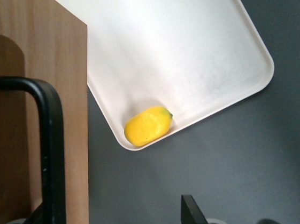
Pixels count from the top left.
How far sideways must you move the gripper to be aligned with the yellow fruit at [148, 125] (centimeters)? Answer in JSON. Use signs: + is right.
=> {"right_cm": 3}
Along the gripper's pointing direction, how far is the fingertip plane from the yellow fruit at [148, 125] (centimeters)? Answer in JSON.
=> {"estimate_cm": 17}
